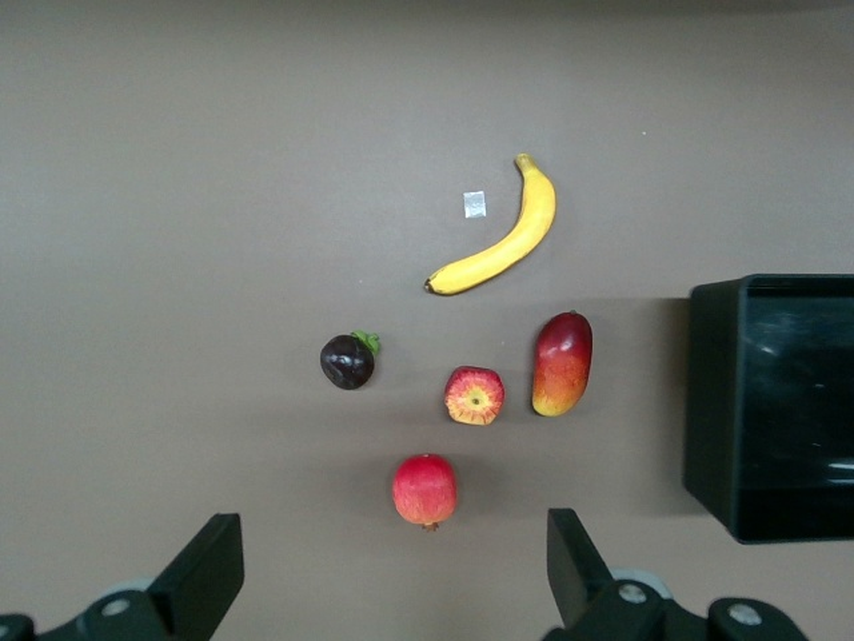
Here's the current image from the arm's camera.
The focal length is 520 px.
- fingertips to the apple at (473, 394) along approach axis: 397 mm
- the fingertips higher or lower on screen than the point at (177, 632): higher
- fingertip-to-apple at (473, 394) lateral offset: 55 mm right
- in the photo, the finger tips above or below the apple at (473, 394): below
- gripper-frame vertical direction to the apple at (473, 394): down
